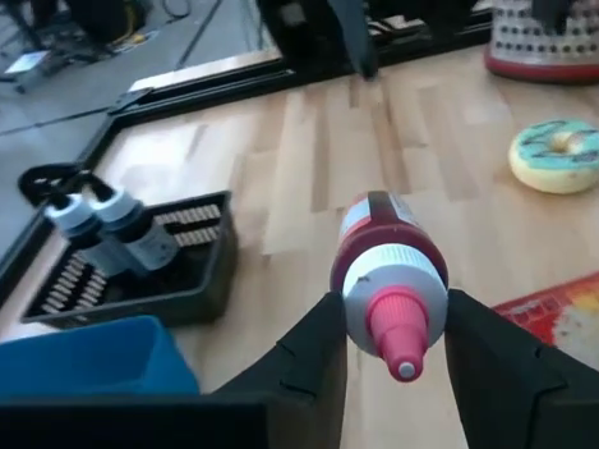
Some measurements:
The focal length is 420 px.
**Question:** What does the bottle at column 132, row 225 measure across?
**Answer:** ~1.4 inches

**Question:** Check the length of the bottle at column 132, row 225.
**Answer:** ~3.8 inches

